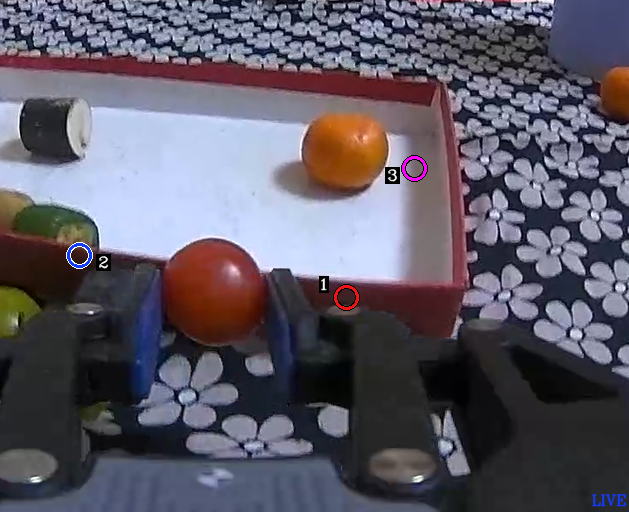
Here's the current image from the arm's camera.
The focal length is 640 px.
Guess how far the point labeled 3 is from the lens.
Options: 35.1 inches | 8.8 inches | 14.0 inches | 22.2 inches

14.0 inches

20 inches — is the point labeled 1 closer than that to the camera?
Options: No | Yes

Yes

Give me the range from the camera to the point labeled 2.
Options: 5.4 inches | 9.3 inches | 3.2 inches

9.3 inches

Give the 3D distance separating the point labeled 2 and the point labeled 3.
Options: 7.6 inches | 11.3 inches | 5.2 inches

7.6 inches

